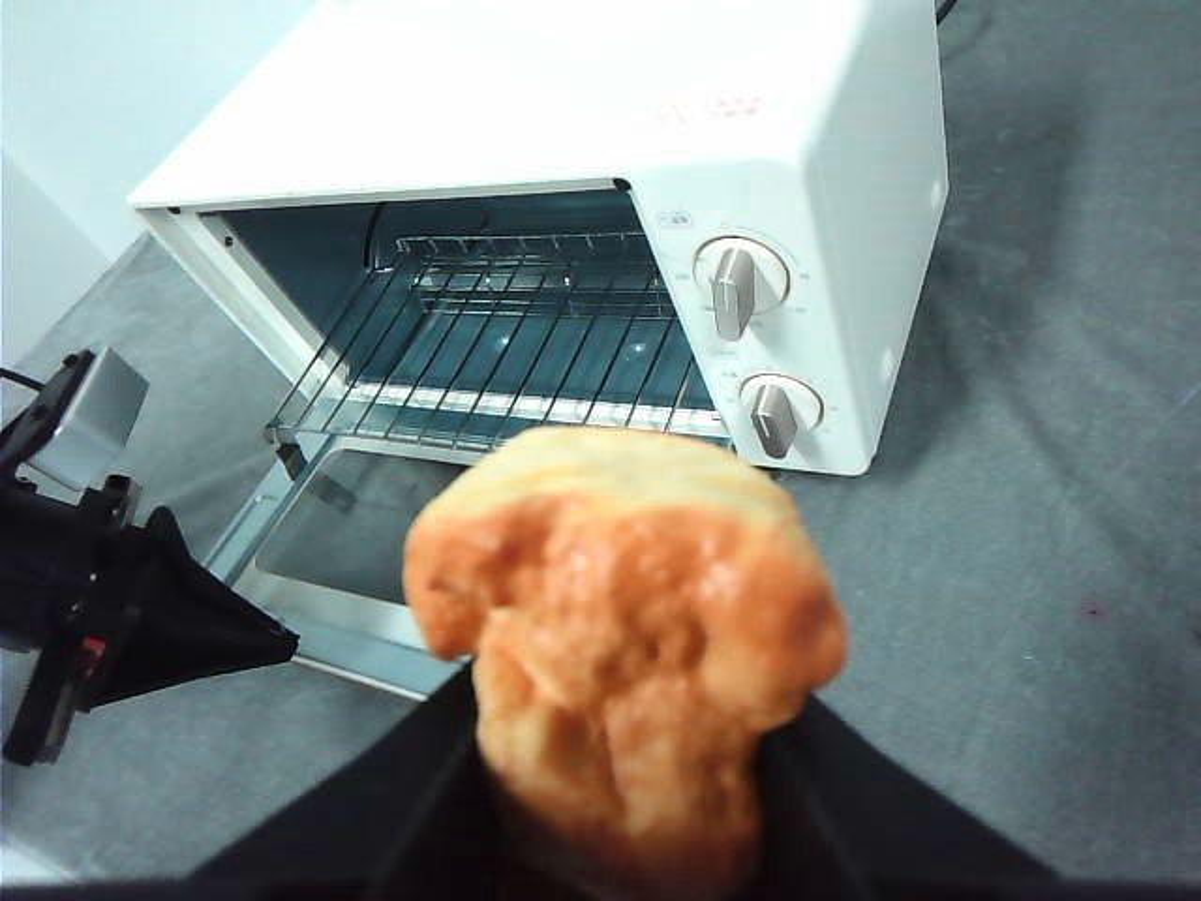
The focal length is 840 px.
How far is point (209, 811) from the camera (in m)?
0.43
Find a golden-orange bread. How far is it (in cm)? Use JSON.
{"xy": [631, 631], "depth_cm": 7.9}
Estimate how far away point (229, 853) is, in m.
0.07
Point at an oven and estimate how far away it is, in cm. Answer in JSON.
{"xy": [789, 134], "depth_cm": 27.2}
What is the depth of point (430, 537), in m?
0.09
